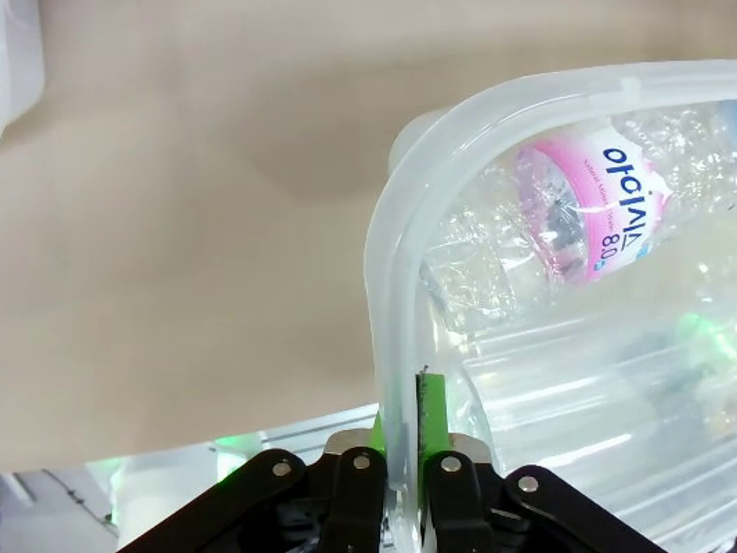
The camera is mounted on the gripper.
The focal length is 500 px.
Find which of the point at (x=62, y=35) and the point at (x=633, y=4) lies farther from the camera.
point at (x=633, y=4)
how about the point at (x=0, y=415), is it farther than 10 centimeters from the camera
Yes.
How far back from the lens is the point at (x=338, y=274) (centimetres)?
34.9
